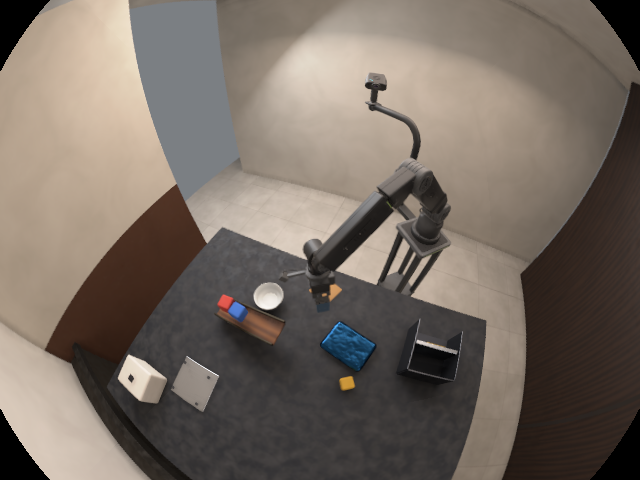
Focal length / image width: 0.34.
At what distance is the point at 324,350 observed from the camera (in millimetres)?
728

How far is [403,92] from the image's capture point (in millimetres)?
1375

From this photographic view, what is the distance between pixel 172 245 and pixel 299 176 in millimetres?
1624

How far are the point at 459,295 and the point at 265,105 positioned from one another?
2646 millimetres

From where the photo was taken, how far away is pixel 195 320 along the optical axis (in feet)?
2.56

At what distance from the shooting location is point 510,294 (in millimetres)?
1554

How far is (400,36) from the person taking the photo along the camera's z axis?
1.03 meters

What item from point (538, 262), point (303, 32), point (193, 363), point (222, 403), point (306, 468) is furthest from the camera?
point (538, 262)

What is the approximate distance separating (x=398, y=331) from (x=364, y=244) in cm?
126.7

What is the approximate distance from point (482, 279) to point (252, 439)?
2198 millimetres

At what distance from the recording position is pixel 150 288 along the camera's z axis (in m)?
1.23

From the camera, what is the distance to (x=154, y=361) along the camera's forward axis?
63.3cm

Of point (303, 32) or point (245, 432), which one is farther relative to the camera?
point (303, 32)

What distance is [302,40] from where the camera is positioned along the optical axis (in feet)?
4.30

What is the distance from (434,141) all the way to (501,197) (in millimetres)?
871

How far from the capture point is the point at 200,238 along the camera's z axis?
1.63 m

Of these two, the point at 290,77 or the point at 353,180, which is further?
the point at 353,180

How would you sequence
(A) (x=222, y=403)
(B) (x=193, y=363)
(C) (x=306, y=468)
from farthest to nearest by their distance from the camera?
1. (B) (x=193, y=363)
2. (A) (x=222, y=403)
3. (C) (x=306, y=468)

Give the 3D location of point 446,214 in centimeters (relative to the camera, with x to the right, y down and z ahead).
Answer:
(47.0, -9.5, 71.3)

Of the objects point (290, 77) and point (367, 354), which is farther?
point (290, 77)

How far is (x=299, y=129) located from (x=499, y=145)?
1905 millimetres

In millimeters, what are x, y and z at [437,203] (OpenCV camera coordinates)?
(389, -121, 642)

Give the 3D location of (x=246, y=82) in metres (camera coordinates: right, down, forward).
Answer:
(-0.778, -1.667, 1.795)
